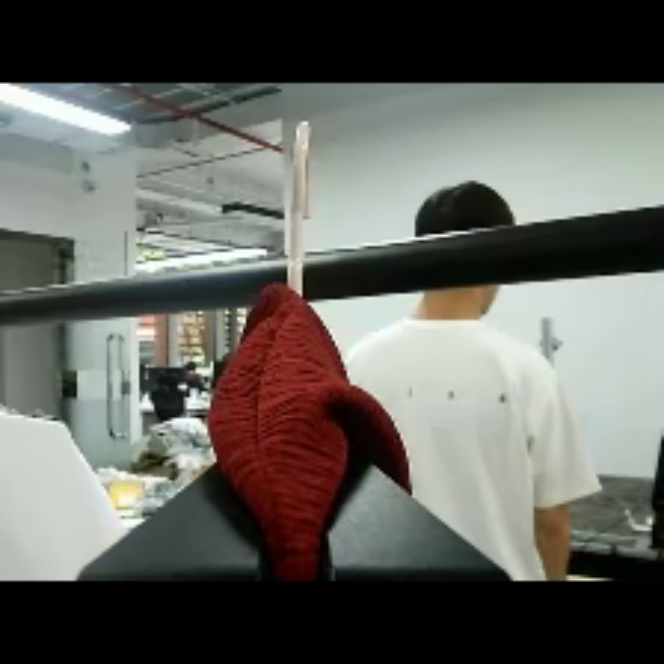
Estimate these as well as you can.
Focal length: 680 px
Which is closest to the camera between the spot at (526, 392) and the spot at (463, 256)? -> The spot at (463, 256).
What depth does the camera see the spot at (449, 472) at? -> 52.5 in.
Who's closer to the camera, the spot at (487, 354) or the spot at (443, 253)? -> The spot at (443, 253).
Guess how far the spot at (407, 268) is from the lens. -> 13.8 in.
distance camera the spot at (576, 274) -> 12.6 in.
